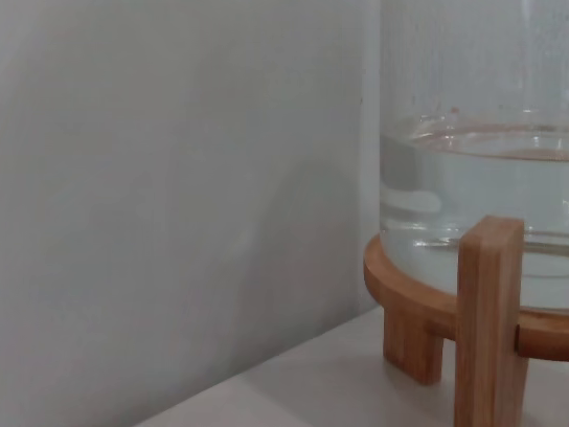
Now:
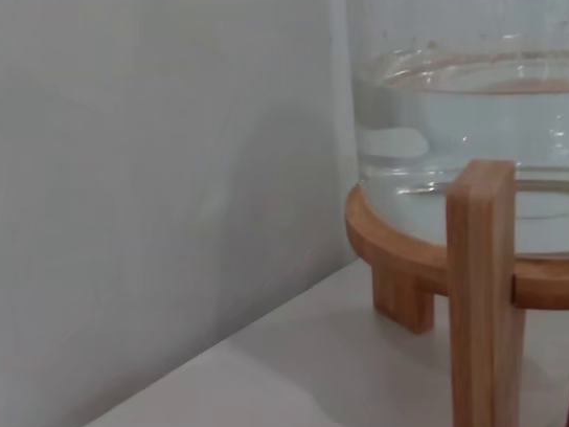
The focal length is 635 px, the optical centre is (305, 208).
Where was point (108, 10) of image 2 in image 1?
[165, 60]
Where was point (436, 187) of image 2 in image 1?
[451, 243]
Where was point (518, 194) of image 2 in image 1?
[525, 254]
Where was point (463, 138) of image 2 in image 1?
[478, 198]
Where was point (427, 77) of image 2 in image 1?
[449, 141]
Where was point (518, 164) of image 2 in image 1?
[527, 227]
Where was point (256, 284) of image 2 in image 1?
[272, 324]
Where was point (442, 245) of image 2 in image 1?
[453, 293]
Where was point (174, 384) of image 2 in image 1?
[187, 412]
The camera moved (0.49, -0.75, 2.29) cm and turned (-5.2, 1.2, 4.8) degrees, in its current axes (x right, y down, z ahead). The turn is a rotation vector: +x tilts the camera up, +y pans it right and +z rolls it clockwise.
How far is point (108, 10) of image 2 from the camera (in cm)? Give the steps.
In image 1: (165, 60)
Lens distortion: small
With the camera's turn undone = (165, 60) rotated by (5.2, -1.2, -4.8) degrees = (133, 10)
Parallax in x = 133 - 108 = 25 px
Pixels from centre = 133 - 305 = -172 px
Depth = (focal length * move right - pixels from centre * move ahead) / parallax = (635 * 0.49 - (-172) * 2.29) / 25 = (311.15 - (-393.88)) / 25 = 705.03 / 25 = 28.2 cm
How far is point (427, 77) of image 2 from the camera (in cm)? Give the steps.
In image 1: (449, 141)
Lens distortion: small
With the camera's turn undone = (449, 141) rotated by (5.2, -1.2, -4.8) degrees = (429, 71)
Parallax in y = 71 - 77 = -6 px, too small to triangulate
Depth ≈ 23.9 cm
